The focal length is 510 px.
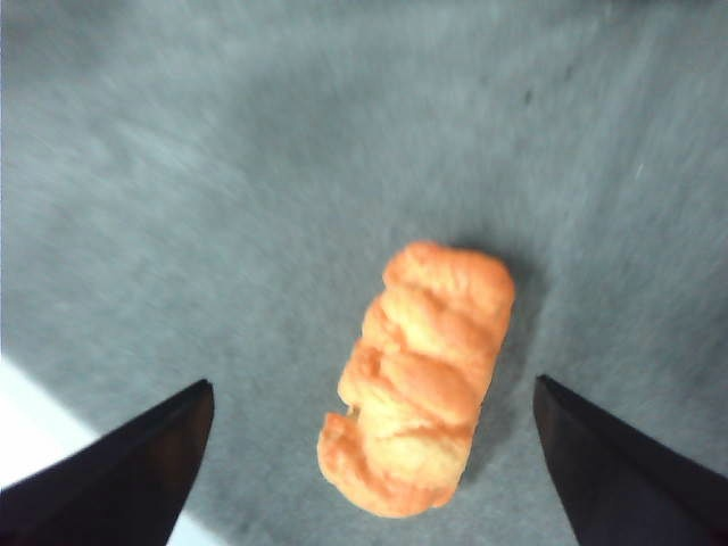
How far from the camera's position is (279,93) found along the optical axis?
0.291 metres

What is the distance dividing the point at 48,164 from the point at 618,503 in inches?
14.41

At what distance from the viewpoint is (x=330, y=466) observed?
195 mm

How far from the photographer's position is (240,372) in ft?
0.837

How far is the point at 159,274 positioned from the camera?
11.20 inches

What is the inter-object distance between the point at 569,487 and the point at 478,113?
192mm

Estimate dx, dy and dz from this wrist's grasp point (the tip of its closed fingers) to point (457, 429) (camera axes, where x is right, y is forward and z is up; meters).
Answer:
(0.031, 0.069, -0.029)

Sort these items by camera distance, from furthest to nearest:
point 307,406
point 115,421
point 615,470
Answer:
1. point 115,421
2. point 307,406
3. point 615,470

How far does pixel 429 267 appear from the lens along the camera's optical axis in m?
0.211

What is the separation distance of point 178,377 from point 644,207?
23.5 centimetres

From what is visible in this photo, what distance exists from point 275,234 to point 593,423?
202mm

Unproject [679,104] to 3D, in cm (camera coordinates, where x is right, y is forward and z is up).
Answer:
(13.4, 22.5, 7.3)

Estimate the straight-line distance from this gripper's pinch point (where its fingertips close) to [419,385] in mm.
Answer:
72

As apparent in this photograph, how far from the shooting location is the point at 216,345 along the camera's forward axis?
263 mm

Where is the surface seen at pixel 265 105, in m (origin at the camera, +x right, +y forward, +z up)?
(-0.061, 0.292, 0.094)

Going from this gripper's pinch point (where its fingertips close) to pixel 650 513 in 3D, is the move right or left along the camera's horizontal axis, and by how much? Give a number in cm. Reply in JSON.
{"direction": "right", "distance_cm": 4.1}

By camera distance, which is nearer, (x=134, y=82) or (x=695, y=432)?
(x=695, y=432)

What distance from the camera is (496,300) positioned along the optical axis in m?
0.203

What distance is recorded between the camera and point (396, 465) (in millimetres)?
187

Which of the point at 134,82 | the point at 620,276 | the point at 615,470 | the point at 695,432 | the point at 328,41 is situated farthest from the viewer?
the point at 134,82

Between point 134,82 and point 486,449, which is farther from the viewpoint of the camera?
point 134,82

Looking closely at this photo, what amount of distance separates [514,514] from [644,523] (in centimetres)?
13.9

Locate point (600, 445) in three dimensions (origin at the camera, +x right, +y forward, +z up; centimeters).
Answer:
(4.0, 9.1, -3.1)

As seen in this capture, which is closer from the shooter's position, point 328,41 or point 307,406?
point 307,406

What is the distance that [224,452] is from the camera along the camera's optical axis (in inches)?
9.77

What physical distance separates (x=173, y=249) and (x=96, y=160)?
89 millimetres

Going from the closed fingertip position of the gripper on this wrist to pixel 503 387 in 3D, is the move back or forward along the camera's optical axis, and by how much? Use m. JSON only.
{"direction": "forward", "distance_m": 0.095}
